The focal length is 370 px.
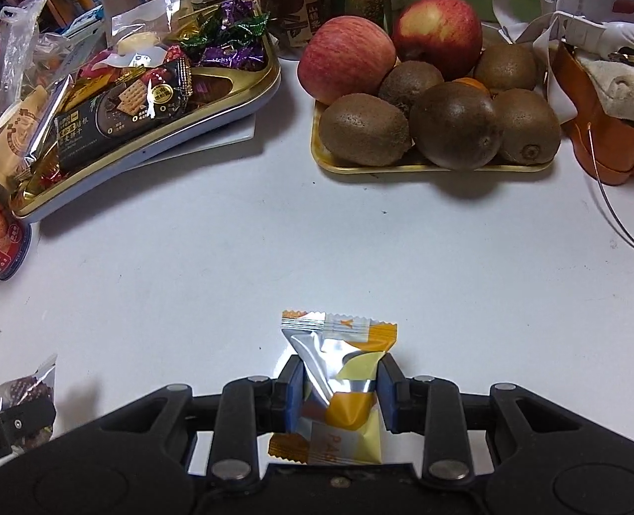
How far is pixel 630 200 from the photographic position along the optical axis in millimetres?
218

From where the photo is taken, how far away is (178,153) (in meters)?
0.29

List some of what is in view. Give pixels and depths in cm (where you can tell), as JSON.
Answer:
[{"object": "brown packet", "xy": [27, 394]}, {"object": "gold snack tray", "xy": [213, 90], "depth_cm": 26.9}]

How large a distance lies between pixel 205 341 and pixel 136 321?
0.06 meters

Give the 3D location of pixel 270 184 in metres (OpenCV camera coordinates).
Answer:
(-0.037, -0.057, 0.283)

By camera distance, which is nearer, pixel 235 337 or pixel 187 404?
pixel 187 404

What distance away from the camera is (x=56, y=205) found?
285 mm

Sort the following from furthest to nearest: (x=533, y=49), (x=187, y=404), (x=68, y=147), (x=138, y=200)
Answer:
(x=138, y=200)
(x=68, y=147)
(x=533, y=49)
(x=187, y=404)

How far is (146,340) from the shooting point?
24.5 centimetres

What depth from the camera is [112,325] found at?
0.841ft

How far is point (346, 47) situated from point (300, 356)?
0.702 ft

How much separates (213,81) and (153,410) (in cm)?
26.3

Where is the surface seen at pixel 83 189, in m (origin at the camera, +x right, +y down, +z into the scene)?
(-0.212, -0.063, 0.285)

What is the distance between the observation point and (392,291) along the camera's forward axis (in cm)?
22.8

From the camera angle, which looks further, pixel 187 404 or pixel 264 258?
pixel 264 258

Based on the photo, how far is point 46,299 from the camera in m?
0.28

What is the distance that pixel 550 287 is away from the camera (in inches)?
8.15
